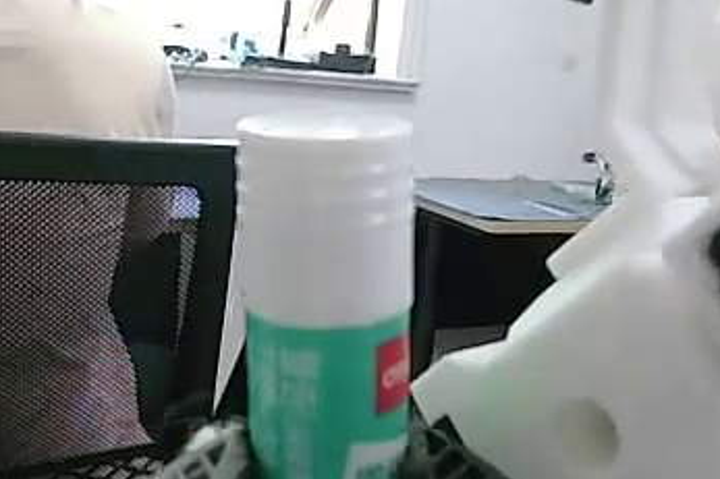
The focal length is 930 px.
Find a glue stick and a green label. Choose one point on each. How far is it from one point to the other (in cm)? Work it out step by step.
Glue stick: pixel (322, 181), depth ≈ 10.6 cm
Green label: pixel (326, 386), depth ≈ 11.1 cm
Difference in the image plane ≈ 2.4 cm
Depth difference = 11.1 − 10.6 = 0.5 cm
Total distance = √(difference in the image plane² + depth difference²) = √(2.4² + 0.5²) = 2.5 cm
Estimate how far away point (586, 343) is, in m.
0.133
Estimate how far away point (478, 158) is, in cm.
313.7
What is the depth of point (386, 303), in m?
0.112
